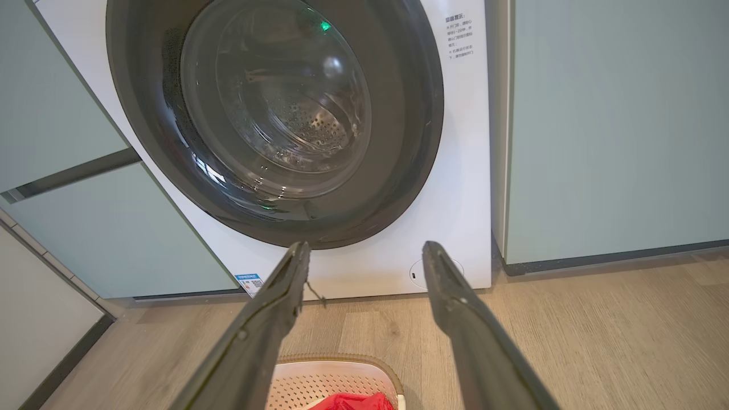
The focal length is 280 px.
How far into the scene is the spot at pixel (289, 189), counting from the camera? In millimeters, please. The depth is 530 millimeters.
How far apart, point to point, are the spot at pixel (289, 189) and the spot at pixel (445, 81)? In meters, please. Best guess: 0.324 meters.
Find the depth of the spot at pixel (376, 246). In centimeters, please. It's about 57.3 centimeters away.
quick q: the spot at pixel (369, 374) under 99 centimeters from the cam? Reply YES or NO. YES
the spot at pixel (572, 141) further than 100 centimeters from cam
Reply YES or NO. NO
